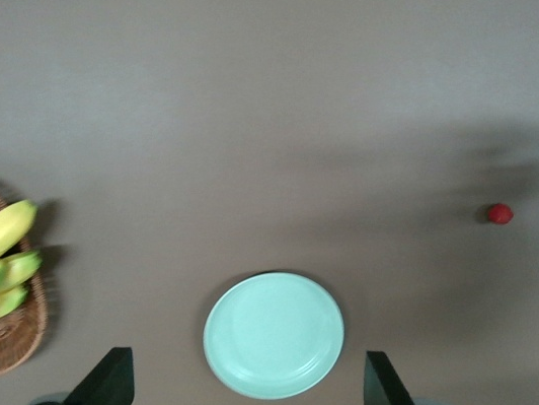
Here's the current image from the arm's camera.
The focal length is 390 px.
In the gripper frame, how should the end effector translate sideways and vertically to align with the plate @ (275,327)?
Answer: Move the gripper 10mm right and 124mm down.
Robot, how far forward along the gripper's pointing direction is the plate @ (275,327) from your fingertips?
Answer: About 404mm.
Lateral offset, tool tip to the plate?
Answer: 10mm right to line up with the plate.
